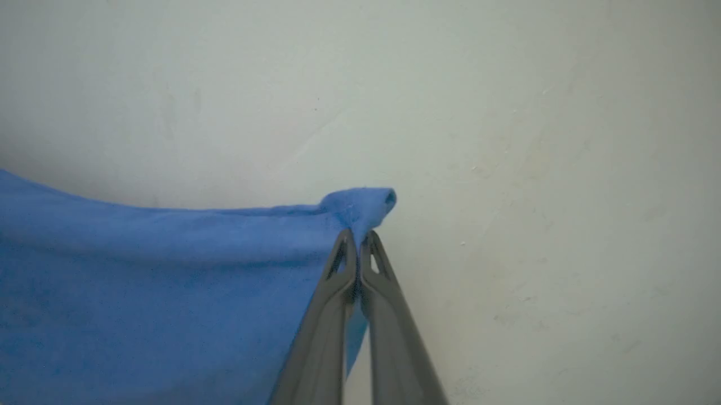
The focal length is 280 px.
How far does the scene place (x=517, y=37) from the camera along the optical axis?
0.16 metres

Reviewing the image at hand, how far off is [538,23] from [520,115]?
0.06 metres

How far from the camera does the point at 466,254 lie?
0.21 meters

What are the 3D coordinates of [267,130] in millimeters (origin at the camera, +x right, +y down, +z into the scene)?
(-53, -41, 160)

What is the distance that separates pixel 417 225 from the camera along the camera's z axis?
198mm

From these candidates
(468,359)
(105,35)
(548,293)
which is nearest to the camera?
(105,35)

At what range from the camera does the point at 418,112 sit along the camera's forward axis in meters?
0.16

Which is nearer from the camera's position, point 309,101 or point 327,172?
point 309,101

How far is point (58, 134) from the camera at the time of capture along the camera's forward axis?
156 millimetres

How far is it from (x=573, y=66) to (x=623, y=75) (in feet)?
0.11

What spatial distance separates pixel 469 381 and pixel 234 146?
34.5 centimetres

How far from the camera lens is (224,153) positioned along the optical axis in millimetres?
166

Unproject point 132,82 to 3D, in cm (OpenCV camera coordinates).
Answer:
(-12.5, -6.5, 14.9)

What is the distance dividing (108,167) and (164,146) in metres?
0.04

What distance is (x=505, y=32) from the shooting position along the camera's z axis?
16.3 cm

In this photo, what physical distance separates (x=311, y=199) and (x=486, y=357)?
254 millimetres

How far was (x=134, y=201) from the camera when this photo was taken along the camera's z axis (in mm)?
181

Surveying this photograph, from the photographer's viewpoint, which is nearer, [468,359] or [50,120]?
[50,120]

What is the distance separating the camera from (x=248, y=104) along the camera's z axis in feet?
0.50

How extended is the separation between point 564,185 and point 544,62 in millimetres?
82

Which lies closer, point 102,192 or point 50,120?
point 50,120

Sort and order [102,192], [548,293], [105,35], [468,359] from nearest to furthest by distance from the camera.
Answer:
[105,35], [102,192], [548,293], [468,359]

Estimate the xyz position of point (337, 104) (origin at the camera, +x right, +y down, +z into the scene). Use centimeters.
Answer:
(-1.2, -5.4, 15.5)
